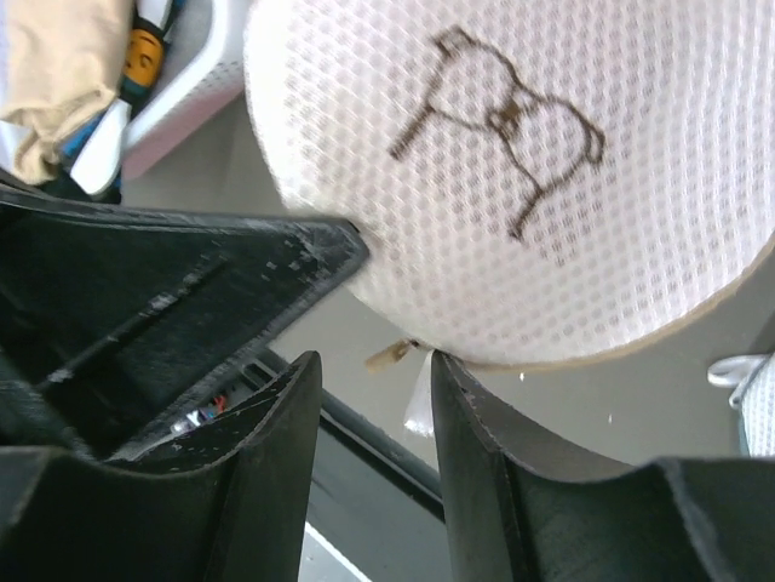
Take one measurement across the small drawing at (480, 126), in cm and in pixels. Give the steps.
True span ≈ 4.1 cm
Endpoints: (427, 91), (565, 182)
Span in the image = sqrt((565 - 427)^2 + (182 - 91)^2) = 165 px
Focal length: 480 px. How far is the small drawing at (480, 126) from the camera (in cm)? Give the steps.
Distance = focal length * true span / span in the image = 480 * 4.1 / 165 = 11.9 cm
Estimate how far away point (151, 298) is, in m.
0.11
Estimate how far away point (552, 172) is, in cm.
11.8
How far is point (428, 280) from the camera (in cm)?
12.7
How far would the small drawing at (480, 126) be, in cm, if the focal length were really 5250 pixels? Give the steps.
Distance = focal length * true span / span in the image = 5250 * 4.1 / 165 = 130.5 cm
